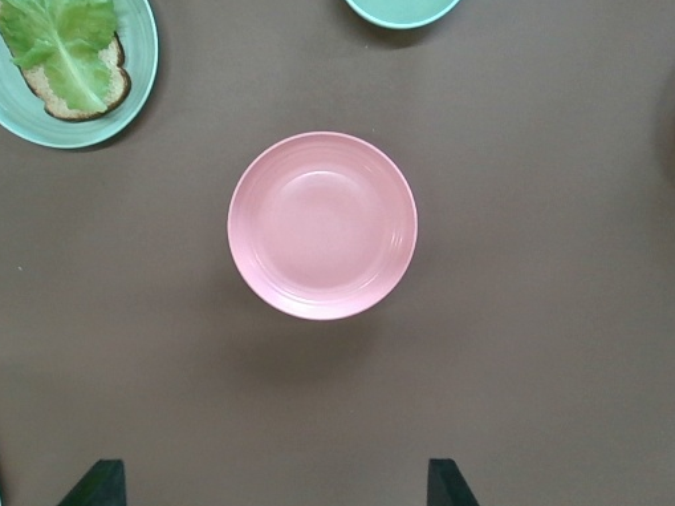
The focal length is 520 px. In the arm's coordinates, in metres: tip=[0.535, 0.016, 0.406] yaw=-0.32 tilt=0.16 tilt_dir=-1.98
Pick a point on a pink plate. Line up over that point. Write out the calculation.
Pink plate: at (322, 225)
Where the gripper would land: (305, 240)
Gap right in the picture ≈ 0.020 m
Gap up in the picture ≈ 0.017 m
Picture right, in the arm's axes = (cos(yaw), sin(yaw)) = (cos(-0.32), sin(-0.32)) = (0.949, -0.315)
Picture up, in the arm's axes = (-sin(yaw), cos(yaw)) = (0.315, 0.949)
Move = gap right × picture right + gap up × picture up = 0.020 × (0.949, -0.315) + 0.017 × (0.315, 0.949) = (0.024, 0.010) m
Target = tip + move = (0.535, 0.016) + (0.024, 0.010) = (0.559, 0.026) m
Length of the move = √(0.024² + 0.010²) = 0.026 m
Already lined up (within 0.02 m)? 0.026 ≥ 0.02, so no
